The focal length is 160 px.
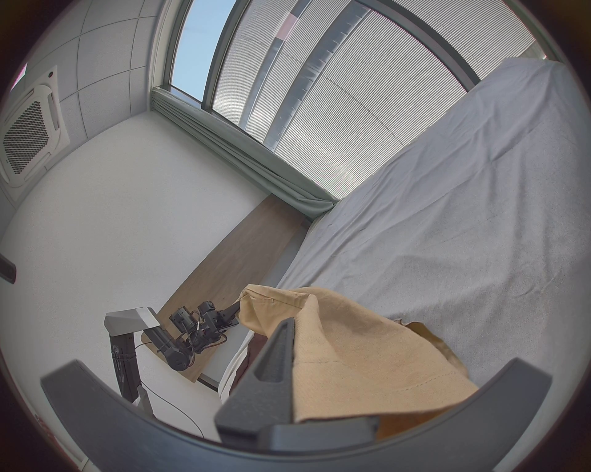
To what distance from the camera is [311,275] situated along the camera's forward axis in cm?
68.8

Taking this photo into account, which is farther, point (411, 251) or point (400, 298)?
point (411, 251)

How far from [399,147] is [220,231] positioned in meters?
1.380

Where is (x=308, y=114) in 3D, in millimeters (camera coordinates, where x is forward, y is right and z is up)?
(964, 93, 865)

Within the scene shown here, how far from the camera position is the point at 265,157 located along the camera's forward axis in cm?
120.4

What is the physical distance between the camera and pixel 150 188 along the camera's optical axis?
3.130 feet

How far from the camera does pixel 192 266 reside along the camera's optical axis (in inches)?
35.46

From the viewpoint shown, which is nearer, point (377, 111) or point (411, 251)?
point (411, 251)

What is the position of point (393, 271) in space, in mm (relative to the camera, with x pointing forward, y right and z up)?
(324, 223, -80)

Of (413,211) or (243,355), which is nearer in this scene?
(413,211)

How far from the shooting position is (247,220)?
3.994ft

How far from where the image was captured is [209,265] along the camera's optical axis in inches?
36.88

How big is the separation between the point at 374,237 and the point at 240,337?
2.985ft

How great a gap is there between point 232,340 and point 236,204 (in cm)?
100.7

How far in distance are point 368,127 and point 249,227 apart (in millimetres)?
1104

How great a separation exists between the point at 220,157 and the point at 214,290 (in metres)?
1.288

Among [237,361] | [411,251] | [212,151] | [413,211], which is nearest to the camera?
[411,251]

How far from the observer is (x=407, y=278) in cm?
27.6

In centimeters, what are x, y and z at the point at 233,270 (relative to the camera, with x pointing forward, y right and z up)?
(99.1, -40.3, -22.8)

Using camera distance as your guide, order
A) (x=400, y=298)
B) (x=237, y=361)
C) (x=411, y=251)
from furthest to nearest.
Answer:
(x=237, y=361) → (x=411, y=251) → (x=400, y=298)

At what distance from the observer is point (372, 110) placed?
78.7cm

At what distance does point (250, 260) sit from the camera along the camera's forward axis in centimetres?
107.7

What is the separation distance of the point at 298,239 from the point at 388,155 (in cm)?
94.9
